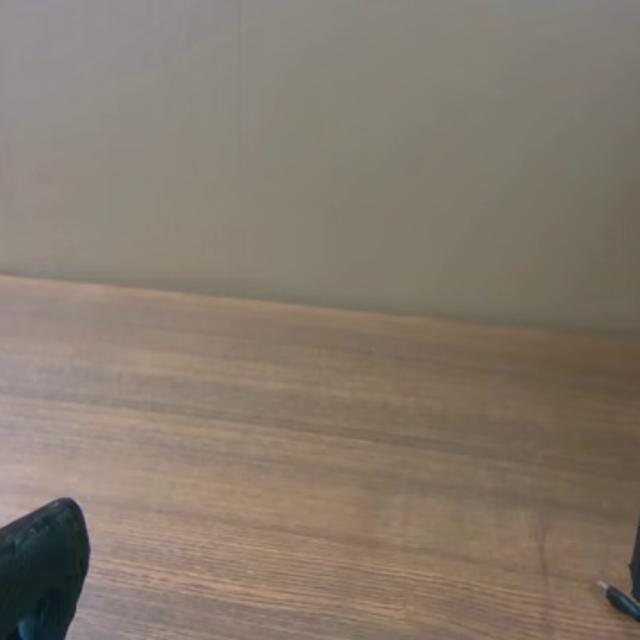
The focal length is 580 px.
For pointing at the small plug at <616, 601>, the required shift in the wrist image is down.
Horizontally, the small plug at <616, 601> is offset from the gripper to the right.
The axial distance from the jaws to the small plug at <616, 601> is 6 inches.
